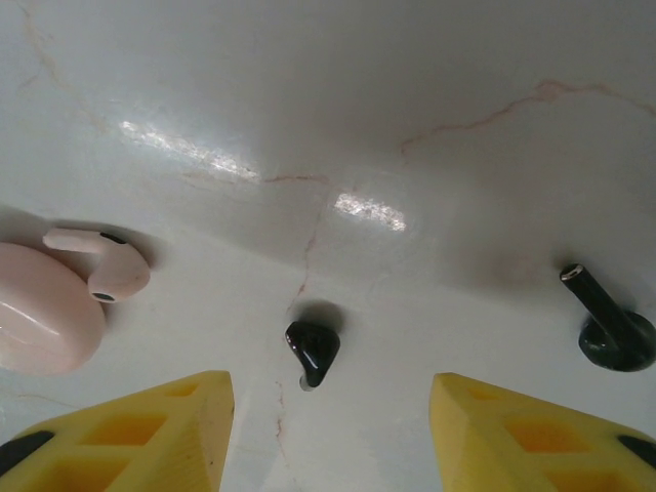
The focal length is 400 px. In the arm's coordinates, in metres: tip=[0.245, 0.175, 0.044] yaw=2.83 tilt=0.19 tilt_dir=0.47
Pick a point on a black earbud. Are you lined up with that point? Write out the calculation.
Black earbud: pixel (311, 351)
Going straight down, the gripper lands at: (345, 305)
Offset right in the picture ≈ -0.009 m
Offset up in the picture ≈ -0.011 m
Picture right, in the arm's axes = (cos(yaw), sin(yaw)) = (cos(2.83), sin(2.83)) = (-0.952, 0.307)
Picture up, in the arm's axes = (-sin(yaw), cos(yaw)) = (-0.307, -0.952)
Move = offset right * picture right + offset up * picture up = -0.009 * (-0.952, 0.307) + (-0.011) * (-0.307, -0.952) = (0.012, 0.008) m
Target = tip + move = (0.245, 0.175) + (0.012, 0.008) = (0.257, 0.183) m
Length of the move = sqrt(0.012^2 + 0.008^2) = 0.014 m
Lined up (within 0.02 m)? 0.014 < 0.02, so yes
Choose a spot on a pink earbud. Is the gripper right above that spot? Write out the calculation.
Pink earbud: pixel (108, 264)
Going straight down, the gripper lands at: (345, 305)
Offset right in the picture ≈ -0.065 m
Offset up in the picture ≈ 0.014 m
Picture right, in the arm's axes = (cos(yaw), sin(yaw)) = (cos(2.83), sin(2.83)) = (-0.952, 0.307)
Picture up, in the arm's axes = (-sin(yaw), cos(yaw)) = (-0.307, -0.952)
Move = offset right * picture right + offset up * picture up = -0.065 * (-0.952, 0.307) + 0.014 * (-0.307, -0.952) = (0.058, -0.033) m
Target = tip + move = (0.245, 0.175) + (0.058, -0.033) = (0.303, 0.142) m
Length of the move = sqrt(0.058^2 + (-0.033)^2) = 0.067 m
Lined up (within 0.02 m)? 0.067 >= 0.02, so no
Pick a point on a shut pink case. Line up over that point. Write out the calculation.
Shut pink case: pixel (42, 308)
Going straight down, the gripper lands at: (345, 305)
Offset right in the picture ≈ -0.085 m
Offset up in the picture ≈ 0.001 m
Picture right, in the arm's axes = (cos(yaw), sin(yaw)) = (cos(2.83), sin(2.83)) = (-0.952, 0.307)
Picture up, in the arm's axes = (-sin(yaw), cos(yaw)) = (-0.307, -0.952)
Move = offset right * picture right + offset up * picture up = -0.085 * (-0.952, 0.307) + 0.001 * (-0.307, -0.952) = (0.081, -0.027) m
Target = tip + move = (0.245, 0.175) + (0.081, -0.027) = (0.326, 0.148) m
Length of the move = sqrt(0.081^2 + (-0.027)^2) = 0.085 m
Lined up before the move (within 0.02 m)? 0.085 >= 0.02, so no
